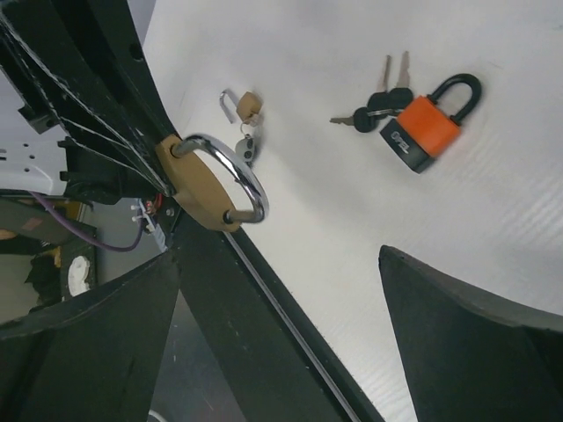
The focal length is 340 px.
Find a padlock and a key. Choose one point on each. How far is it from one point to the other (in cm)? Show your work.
Padlock: pixel (420, 132), depth ≈ 25.0 cm
Key: pixel (401, 96), depth ≈ 27.6 cm
Difference across the image ≈ 3.6 cm
Depth difference = 27.6 - 25.0 = 2.6 cm
Distance = √(difference across the image² + depth difference²) = √(3.6² + 2.6²) = 4.4 cm
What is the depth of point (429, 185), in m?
0.27
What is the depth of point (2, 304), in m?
2.40
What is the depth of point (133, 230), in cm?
66.3
